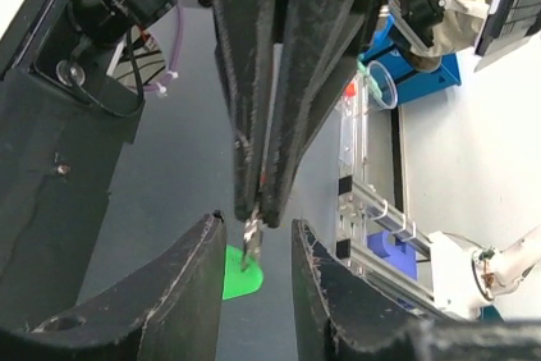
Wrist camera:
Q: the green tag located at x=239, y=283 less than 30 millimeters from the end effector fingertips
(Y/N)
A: Y
